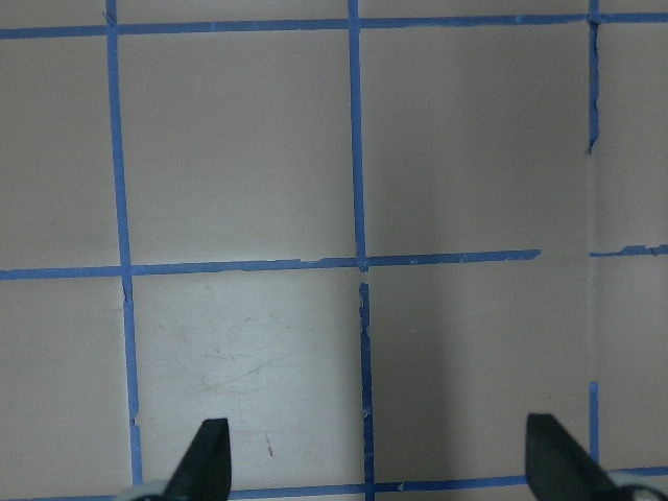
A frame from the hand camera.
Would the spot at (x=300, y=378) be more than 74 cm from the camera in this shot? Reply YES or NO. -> NO
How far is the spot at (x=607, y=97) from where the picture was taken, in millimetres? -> 497 mm
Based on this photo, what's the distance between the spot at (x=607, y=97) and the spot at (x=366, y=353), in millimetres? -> 361 mm
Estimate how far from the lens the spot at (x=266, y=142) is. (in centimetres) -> 49.0 cm
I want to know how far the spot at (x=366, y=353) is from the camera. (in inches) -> 20.0 in
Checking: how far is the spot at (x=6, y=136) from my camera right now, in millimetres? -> 480 mm
